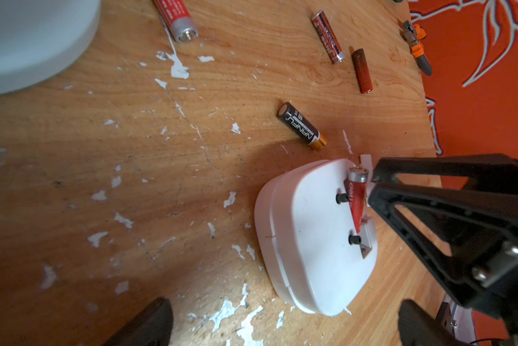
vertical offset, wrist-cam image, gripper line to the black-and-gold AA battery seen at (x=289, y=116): up 6 cm
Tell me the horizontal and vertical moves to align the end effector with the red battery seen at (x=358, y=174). right 5 cm, then up 3 cm
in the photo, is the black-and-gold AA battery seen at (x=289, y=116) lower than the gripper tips no
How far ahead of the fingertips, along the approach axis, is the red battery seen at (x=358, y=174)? 8 cm
